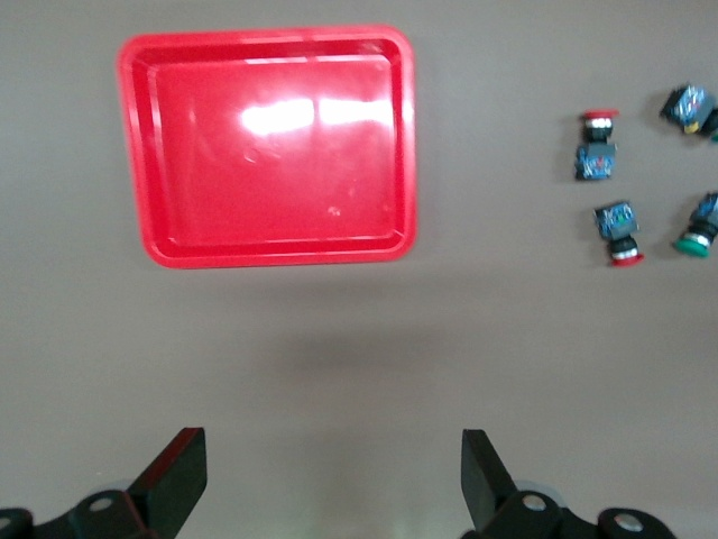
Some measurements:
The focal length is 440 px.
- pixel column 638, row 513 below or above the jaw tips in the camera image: below
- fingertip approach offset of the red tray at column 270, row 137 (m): 0.379
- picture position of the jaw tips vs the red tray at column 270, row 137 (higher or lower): lower
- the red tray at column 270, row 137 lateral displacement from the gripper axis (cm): left: 10.1
